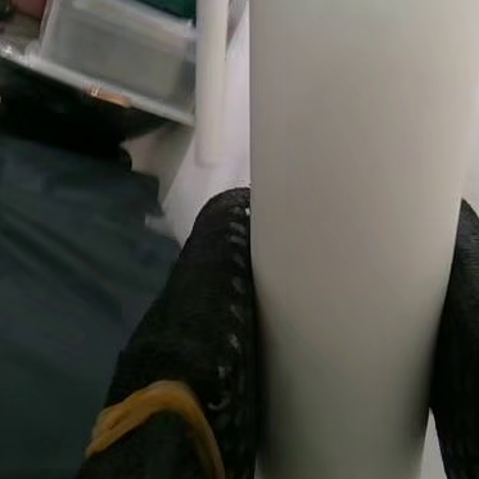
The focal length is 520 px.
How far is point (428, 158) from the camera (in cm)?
5.9
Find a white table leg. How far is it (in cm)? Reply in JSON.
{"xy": [371, 149], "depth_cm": 5.8}
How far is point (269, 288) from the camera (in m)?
0.066
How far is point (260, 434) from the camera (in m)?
0.075
